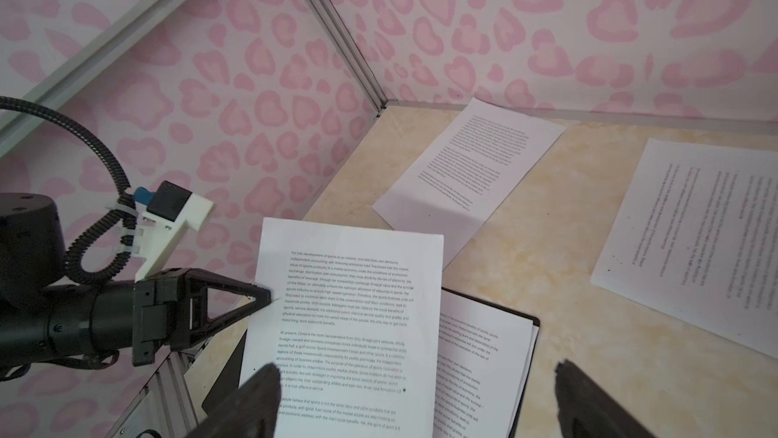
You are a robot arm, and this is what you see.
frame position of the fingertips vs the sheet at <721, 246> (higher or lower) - Lower
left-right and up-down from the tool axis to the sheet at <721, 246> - Right: 31.5cm, down: 7.6cm
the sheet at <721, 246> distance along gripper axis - 18.7cm
